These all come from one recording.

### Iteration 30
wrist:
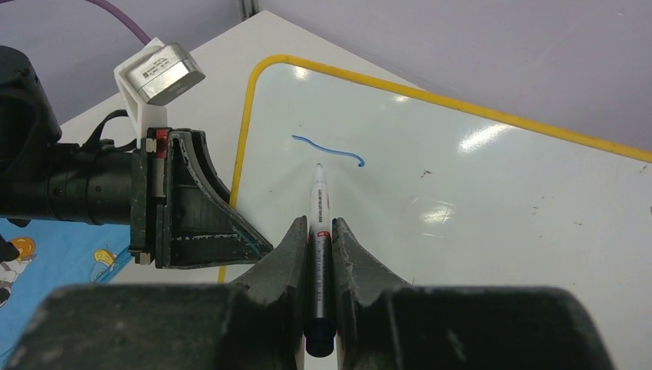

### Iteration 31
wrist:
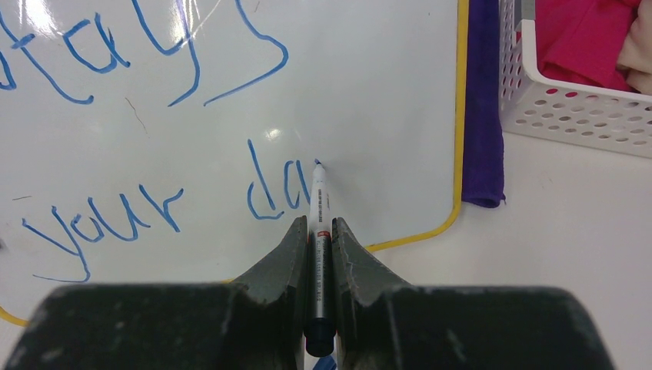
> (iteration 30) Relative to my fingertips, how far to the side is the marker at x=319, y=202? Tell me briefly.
1 millimetre to the left, approximately.
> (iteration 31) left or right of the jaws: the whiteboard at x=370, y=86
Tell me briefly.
Easy: right.
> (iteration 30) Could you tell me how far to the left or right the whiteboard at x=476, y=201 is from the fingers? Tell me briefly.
About 95 millimetres to the right, I think.
